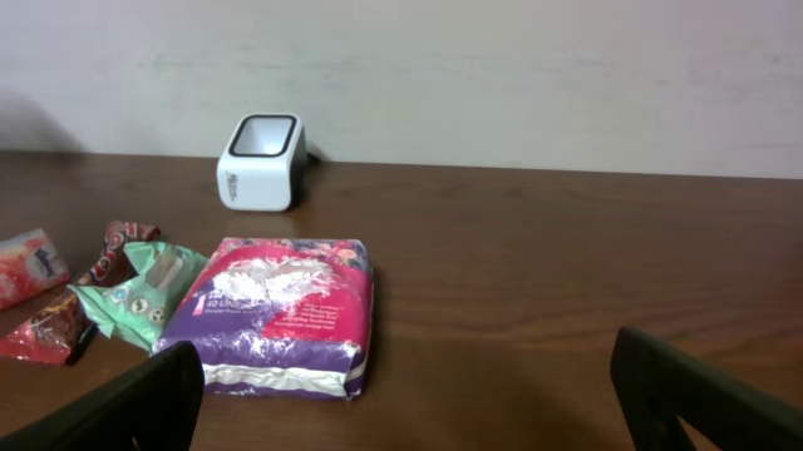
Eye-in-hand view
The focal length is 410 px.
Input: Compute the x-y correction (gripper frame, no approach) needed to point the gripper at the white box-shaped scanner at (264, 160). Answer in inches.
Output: Shift 6.2 in to the left and 2.3 in down.
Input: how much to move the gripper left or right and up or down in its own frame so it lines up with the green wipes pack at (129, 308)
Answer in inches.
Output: The sideways and vertical offset from the gripper's axis to the green wipes pack at (129, 308) is 7.6 in to the left and 4.1 in down.
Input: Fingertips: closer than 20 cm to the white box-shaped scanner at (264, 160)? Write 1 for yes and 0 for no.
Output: 0
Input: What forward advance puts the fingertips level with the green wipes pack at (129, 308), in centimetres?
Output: 16.5 cm.
